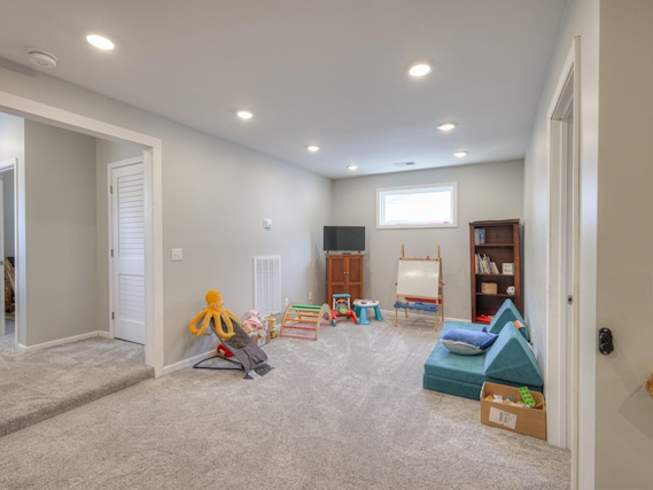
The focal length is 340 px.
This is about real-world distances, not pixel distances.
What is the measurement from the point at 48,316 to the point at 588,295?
4.75 m

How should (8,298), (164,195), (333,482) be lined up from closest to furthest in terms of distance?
(333,482), (164,195), (8,298)

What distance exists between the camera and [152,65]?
7.45ft

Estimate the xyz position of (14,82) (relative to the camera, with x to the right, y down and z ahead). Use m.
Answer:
(-2.07, -1.08, 2.17)

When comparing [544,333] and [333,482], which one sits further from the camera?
[544,333]

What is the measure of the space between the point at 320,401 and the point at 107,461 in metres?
1.47

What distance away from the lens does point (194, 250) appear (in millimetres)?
3570

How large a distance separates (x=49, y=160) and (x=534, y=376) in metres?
5.13

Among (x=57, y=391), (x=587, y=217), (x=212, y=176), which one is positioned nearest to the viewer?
(x=587, y=217)

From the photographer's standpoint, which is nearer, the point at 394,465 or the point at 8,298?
the point at 394,465

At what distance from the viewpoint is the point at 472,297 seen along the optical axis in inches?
196

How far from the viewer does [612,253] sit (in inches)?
43.9

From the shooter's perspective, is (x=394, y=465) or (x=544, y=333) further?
(x=544, y=333)

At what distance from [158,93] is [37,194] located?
2.14 m

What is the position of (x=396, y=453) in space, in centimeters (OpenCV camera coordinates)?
(42, 126, 207)

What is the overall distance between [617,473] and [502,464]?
3.38ft

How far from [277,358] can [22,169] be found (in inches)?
135

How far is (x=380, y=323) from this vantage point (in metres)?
5.35

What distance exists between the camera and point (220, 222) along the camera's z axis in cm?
394

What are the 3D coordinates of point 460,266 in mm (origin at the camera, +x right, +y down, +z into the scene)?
(2091, 341, 5379)

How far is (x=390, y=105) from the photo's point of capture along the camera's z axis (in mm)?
2984

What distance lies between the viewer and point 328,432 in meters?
2.29

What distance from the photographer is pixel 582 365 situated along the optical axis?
1.28 meters
